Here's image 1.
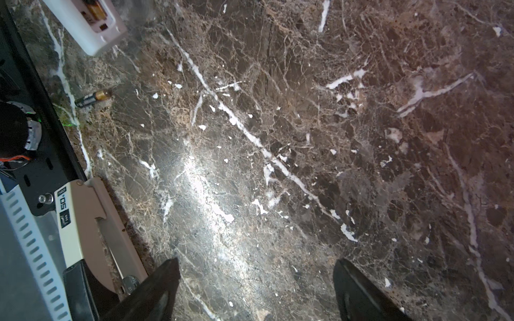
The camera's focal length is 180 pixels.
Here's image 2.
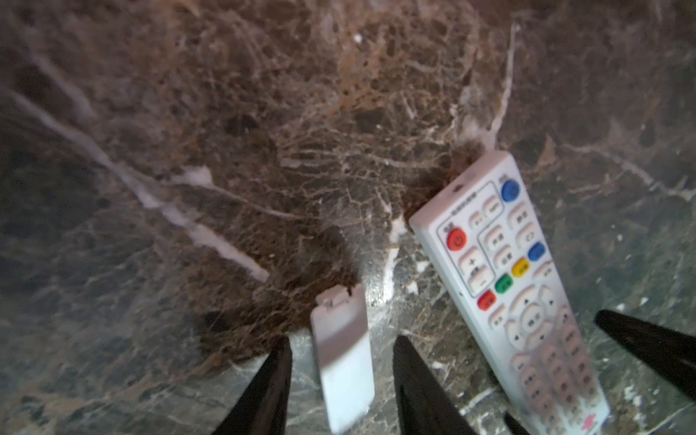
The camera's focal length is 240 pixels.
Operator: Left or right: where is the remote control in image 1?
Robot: left
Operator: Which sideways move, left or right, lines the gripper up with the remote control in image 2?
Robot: right
